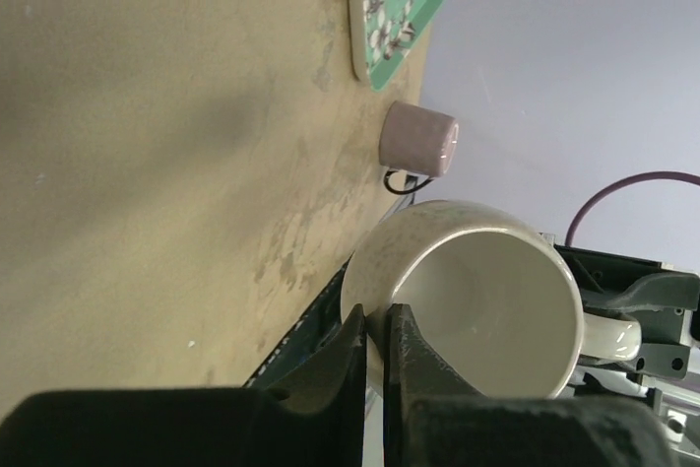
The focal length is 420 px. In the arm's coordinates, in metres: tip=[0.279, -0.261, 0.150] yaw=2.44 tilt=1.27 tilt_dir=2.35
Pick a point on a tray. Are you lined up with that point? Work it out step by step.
Tray: pixel (389, 22)
Spot straight below the gripper: (65, 219)
Error right in the image ≈ 0.369 m
Error up in the image ≈ -0.081 m (measured parallel to the ground, though from here the point appears above the landing spot)
Image right, in the arm's axes = (cos(yaw), sin(yaw)) = (cos(2.44), sin(2.44)) = (-0.764, 0.645)
Image up, in the arm's axes = (-sin(yaw), cos(yaw)) = (-0.645, -0.764)
Move = error right · image right + error up · image up = 0.369 · (-0.764, 0.645) + (-0.081) · (-0.645, -0.764) = (-0.230, 0.300) m
New position = tip + move = (0.279, -0.261) + (-0.230, 0.300) = (0.049, 0.039) m
Distance to move = √((-0.230)² + 0.300²) = 0.378 m
Lined up (within 0.02 m)? 0.378 ≥ 0.02, so no
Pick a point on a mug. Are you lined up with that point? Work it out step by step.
Mug: pixel (450, 258)
Spot straight below the gripper: (65, 219)
Error right in the image ≈ 0.049 m
Error up in the image ≈ -0.029 m
Image right, in the arm's axes = (cos(yaw), sin(yaw)) = (cos(2.44), sin(2.44)) = (-0.764, 0.645)
Image up, in the arm's axes = (-sin(yaw), cos(yaw)) = (-0.645, -0.764)
Move = error right · image right + error up · image up = 0.049 · (-0.764, 0.645) + (-0.029) · (-0.645, -0.764) = (-0.019, 0.054) m
New position = tip + move = (0.279, -0.261) + (-0.019, 0.054) = (0.260, -0.207) m
Distance to move = √((-0.019)² + 0.054²) = 0.057 m
Lined up (within 0.02 m)? 0.057 ≥ 0.02, so no
